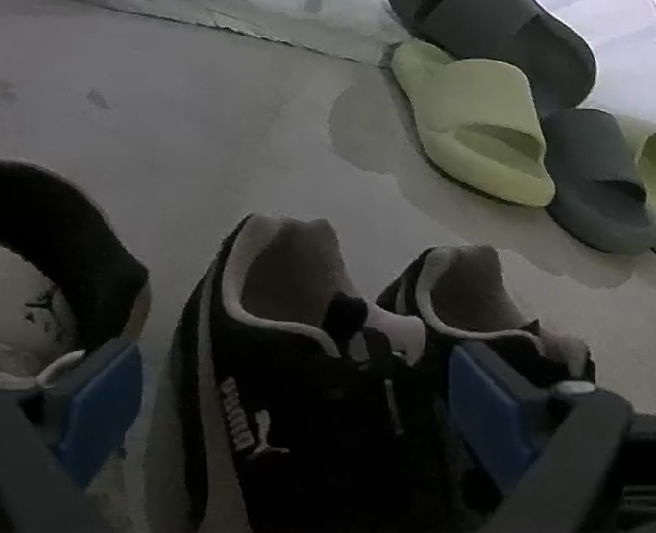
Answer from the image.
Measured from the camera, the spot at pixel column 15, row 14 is 52.6 centimetres away.
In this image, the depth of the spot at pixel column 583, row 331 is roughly 49.6 centimetres.
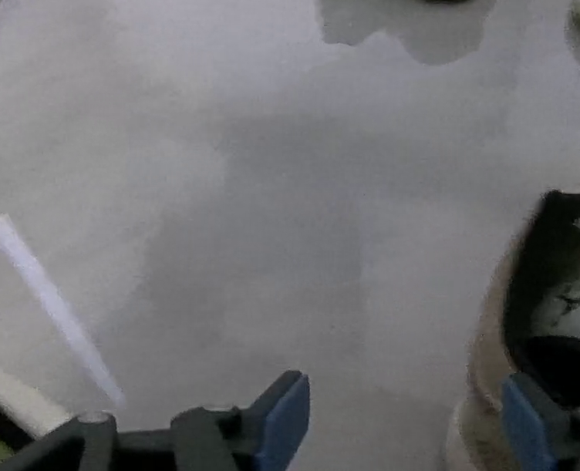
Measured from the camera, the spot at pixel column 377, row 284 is 31.3 centimetres away.
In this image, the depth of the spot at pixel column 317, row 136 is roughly 39.9 centimetres.
